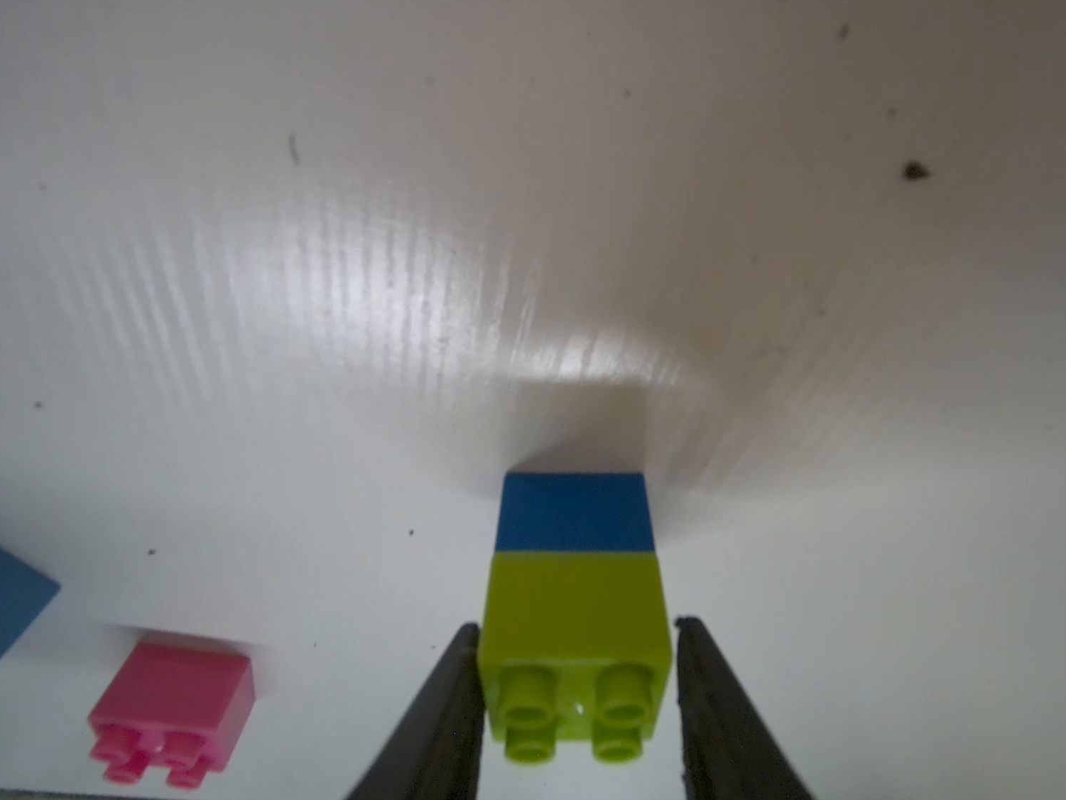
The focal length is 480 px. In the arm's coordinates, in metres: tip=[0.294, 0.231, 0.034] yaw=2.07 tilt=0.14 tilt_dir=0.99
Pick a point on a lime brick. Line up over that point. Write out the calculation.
Lime brick: at (574, 621)
Where the gripper would land: (574, 655)
Error right in the image: about 0.000 m
Error up in the image: about 0.016 m
Image right, in the arm's axes = (cos(yaw), sin(yaw)) = (cos(2.07), sin(2.07)) = (-0.479, 0.878)
Image up, in the arm's axes = (-sin(yaw), cos(yaw)) = (-0.878, -0.479)
Move = error right * image right + error up * image up = 0.000 * (-0.479, 0.878) + 0.016 * (-0.878, -0.479) = (-0.014, -0.008) m
Target = tip + move = (0.294, 0.231) + (-0.014, -0.008) = (0.280, 0.223) m
Length of the move = sqrt((-0.014)^2 + (-0.008)^2) = 0.016 m
Lined up before the move (within 0.02 m)? 0.016 < 0.02, so yes
